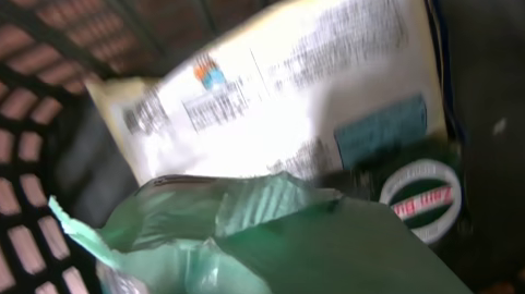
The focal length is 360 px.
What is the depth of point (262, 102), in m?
0.202
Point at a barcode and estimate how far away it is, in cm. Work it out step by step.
Pixel: (221, 106)
Opposite edges: (190, 120), (243, 95)
Size in pixels = √((243 - 190)² + (120 - 95)²) = 59 px
Actual size ≈ 3.3 cm
Depth = focal length · actual size / size in pixels = 360 · 3.3 / 59 = 20.1 cm
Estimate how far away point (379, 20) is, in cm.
19.2
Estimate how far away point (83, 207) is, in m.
0.242
